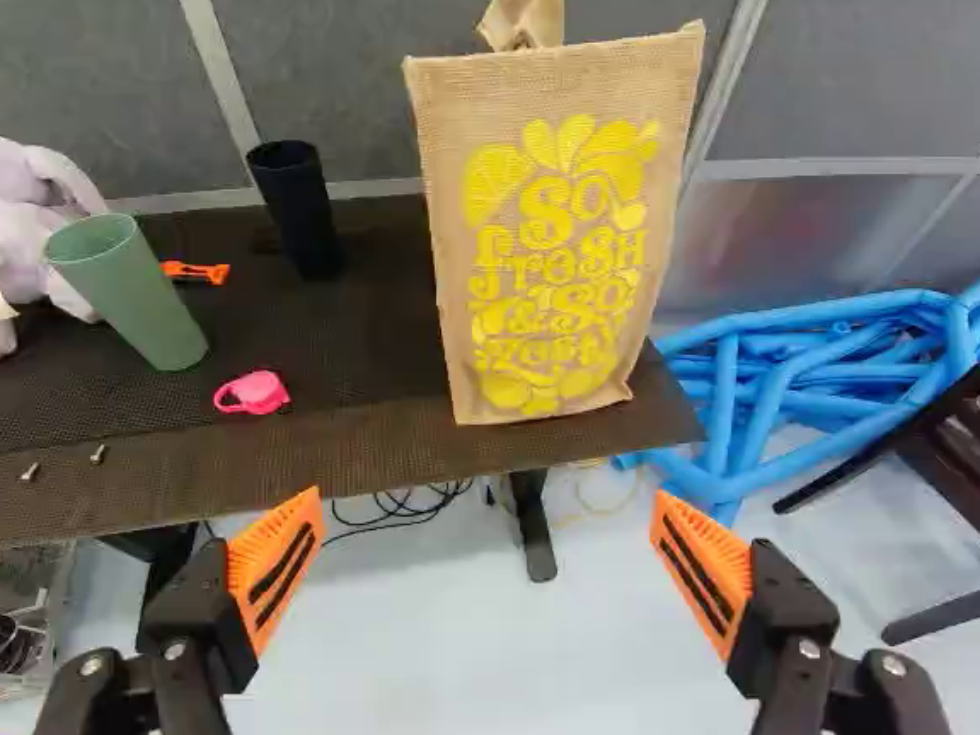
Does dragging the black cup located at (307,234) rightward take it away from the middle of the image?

no

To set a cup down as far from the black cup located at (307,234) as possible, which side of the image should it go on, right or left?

right

